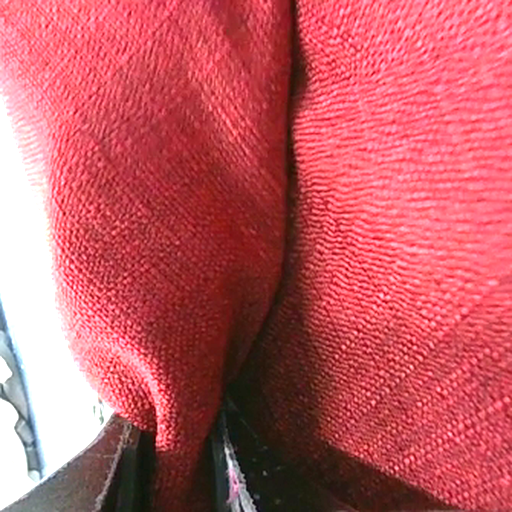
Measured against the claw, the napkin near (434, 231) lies right.
